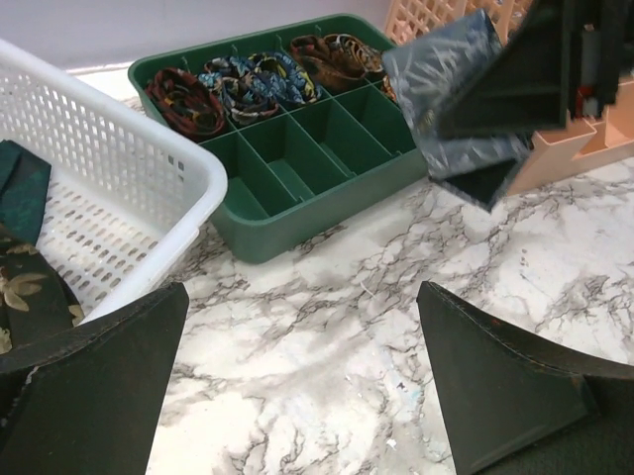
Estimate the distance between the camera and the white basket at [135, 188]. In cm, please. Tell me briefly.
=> Maybe 35.5 cm.
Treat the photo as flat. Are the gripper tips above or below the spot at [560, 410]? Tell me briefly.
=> In the photo, the gripper tips are above the spot at [560, 410].
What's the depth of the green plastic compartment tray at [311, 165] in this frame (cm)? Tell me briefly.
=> Depth: 40.9 cm.
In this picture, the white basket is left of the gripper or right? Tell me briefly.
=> Left, judging by the image.
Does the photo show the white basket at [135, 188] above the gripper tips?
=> Yes.
